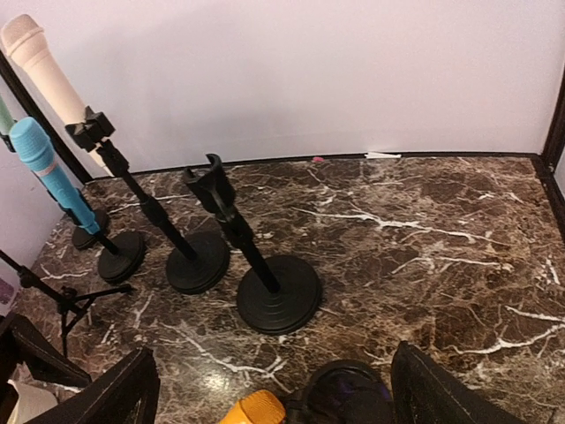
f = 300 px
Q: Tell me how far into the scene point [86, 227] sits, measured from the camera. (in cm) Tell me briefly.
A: About 41.7 cm.
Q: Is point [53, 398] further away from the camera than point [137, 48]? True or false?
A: False
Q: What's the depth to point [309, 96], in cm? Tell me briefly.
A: Close to 48.3 cm.
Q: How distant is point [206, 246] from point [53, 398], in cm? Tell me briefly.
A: Close to 38.2 cm.
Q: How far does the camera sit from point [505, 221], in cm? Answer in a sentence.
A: Point [505, 221] sits about 34.5 cm away.
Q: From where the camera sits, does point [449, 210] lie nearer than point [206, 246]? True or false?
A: True
